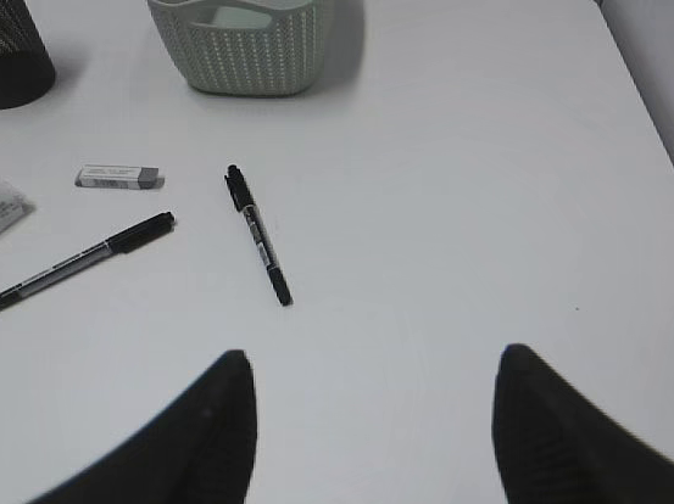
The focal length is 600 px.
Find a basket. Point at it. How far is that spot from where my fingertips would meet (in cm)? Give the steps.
Where the fingertips would meet: pixel (379, 395), depth: about 12.1 cm
Basket: pixel (249, 45), depth: about 48.1 cm
Ahead = object depth - fingertip depth = 48.1 - 12.1 = 36.0 cm
Right of the fingertips: about -10.7 cm
Down from the fingertips: about -20.5 cm
Total distance = sqrt(ahead^2 + right^2 + down^2) = sqrt(36.0^2 + (-10.7)^2 + (-20.5)^2) = 42.8 cm
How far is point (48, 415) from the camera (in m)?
0.350
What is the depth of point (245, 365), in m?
0.110
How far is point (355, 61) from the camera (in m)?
0.568
